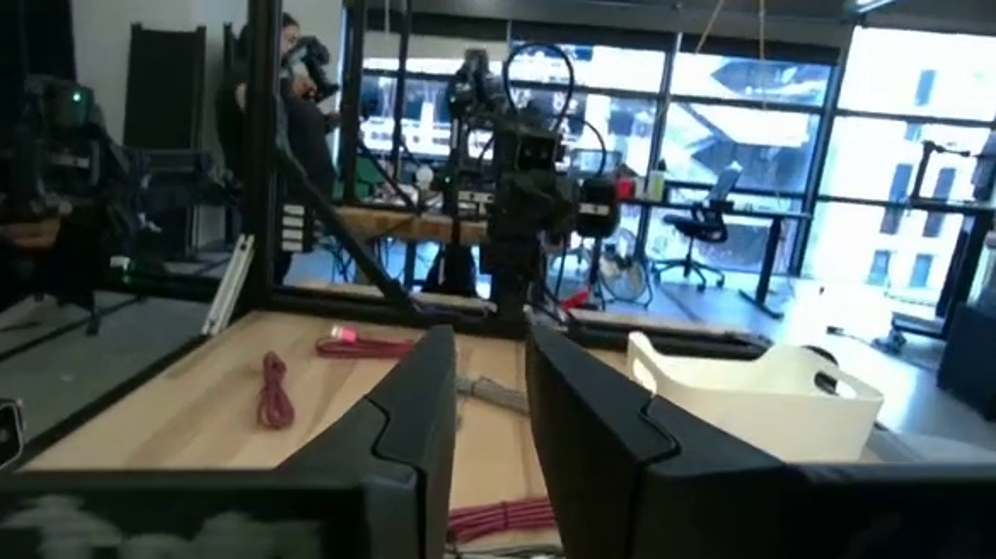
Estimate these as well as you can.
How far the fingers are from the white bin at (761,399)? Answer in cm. Roughly 44.1 cm
